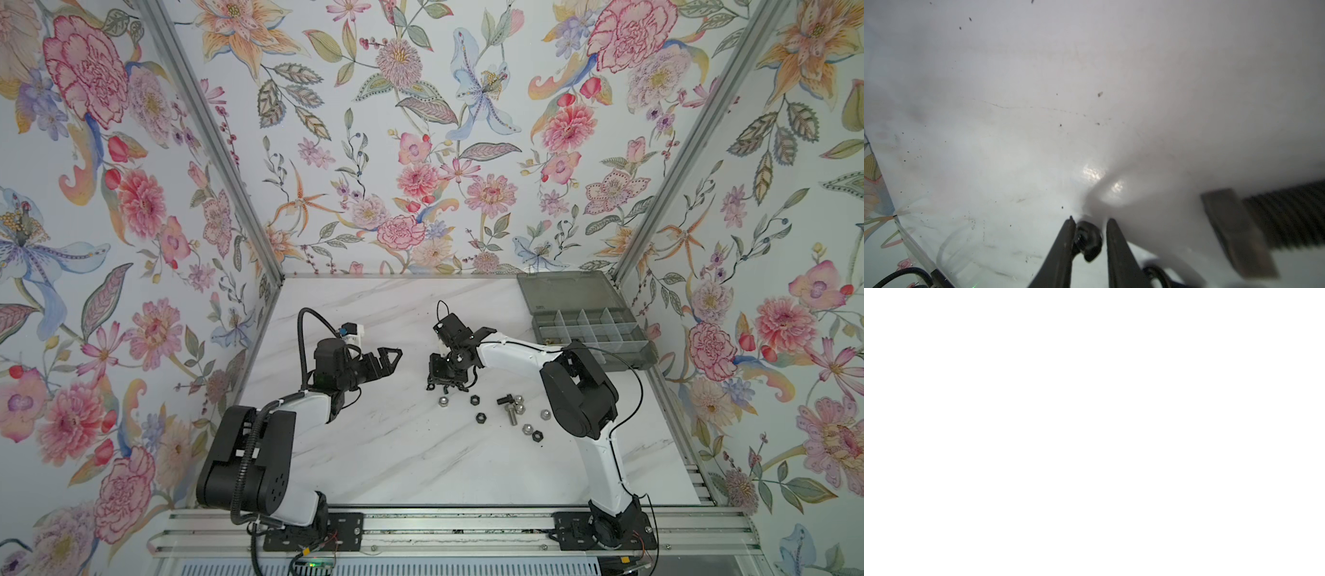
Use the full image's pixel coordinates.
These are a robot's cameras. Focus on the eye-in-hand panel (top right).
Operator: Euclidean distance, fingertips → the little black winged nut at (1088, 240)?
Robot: 0.012 meters
